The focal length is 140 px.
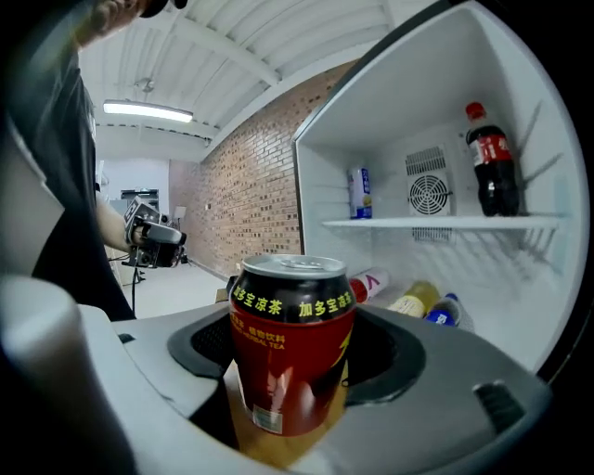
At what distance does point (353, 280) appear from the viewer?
312 millimetres

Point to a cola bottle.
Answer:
(490, 176)

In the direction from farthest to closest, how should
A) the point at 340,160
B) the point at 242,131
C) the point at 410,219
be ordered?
the point at 242,131
the point at 340,160
the point at 410,219

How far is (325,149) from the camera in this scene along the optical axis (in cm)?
30.9

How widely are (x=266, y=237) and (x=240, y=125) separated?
1.661m

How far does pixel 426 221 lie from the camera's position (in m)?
0.120

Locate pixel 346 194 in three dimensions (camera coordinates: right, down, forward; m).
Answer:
(0.129, -0.107, 0.348)

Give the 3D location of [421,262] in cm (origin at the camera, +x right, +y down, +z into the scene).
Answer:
(28.0, 6.1, 25.1)

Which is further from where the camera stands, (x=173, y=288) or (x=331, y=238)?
(x=173, y=288)

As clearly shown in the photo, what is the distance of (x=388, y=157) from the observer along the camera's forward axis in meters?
0.288

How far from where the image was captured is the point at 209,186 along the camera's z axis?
7.547 ft

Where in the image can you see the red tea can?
(292, 316)

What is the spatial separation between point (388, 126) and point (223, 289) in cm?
78.0

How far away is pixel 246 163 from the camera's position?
64.10 inches

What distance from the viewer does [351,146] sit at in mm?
299

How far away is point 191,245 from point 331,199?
13.622 feet

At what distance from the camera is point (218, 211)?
215.9cm

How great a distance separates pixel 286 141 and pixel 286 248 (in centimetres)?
108.7

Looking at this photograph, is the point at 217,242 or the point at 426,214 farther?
the point at 217,242
